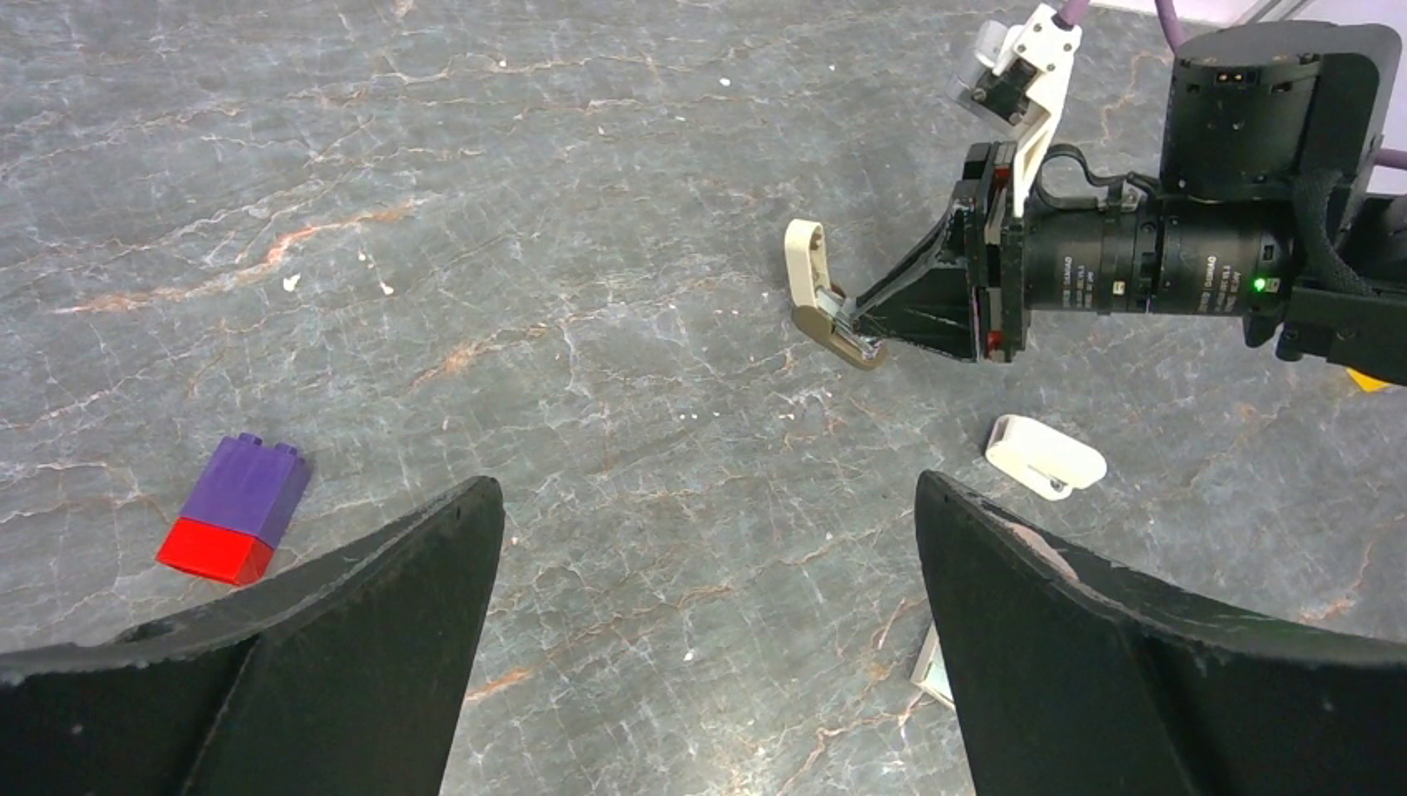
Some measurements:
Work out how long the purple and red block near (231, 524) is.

57 millimetres

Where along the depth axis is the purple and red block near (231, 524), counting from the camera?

303 millimetres

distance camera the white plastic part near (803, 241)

405 millimetres

